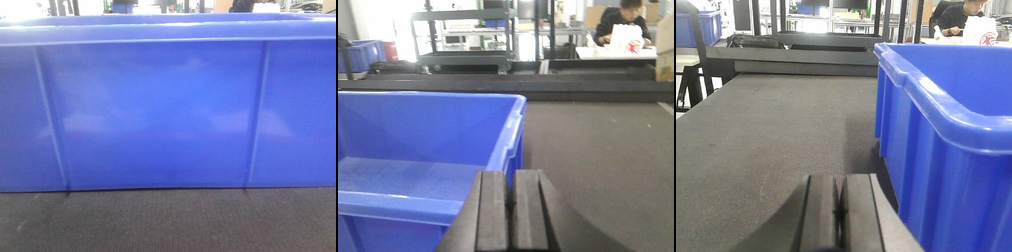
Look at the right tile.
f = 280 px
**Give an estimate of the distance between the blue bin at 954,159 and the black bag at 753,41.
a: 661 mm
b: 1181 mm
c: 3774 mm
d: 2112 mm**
b: 1181 mm

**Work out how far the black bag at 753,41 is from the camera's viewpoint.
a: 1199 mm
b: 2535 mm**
a: 1199 mm

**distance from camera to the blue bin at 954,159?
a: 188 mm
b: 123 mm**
a: 188 mm

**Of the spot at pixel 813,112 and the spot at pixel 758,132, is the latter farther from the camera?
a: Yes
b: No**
b: No

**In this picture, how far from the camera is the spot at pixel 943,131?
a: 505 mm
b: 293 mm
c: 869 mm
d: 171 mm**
d: 171 mm

